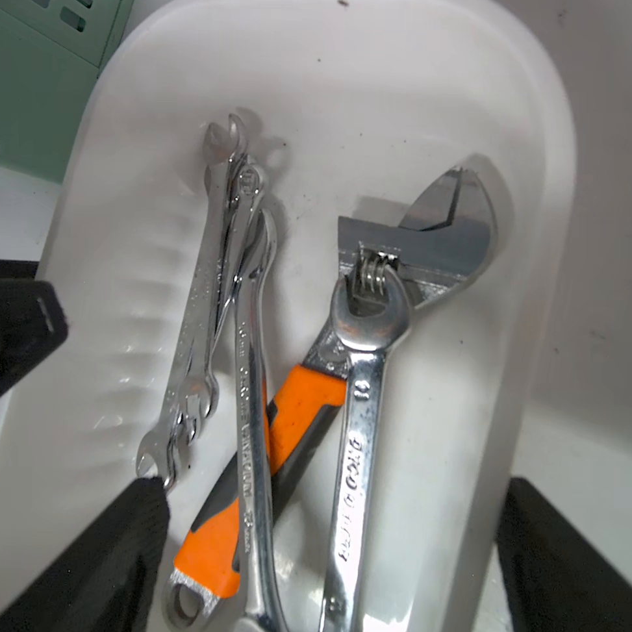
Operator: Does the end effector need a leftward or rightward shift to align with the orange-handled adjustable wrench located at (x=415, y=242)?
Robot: The orange-handled adjustable wrench located at (x=415, y=242)? right.
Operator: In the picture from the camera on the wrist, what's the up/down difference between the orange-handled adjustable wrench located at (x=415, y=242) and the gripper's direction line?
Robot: I'd say 2.4 centimetres up.
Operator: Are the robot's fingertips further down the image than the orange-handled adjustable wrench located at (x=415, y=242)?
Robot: Yes.
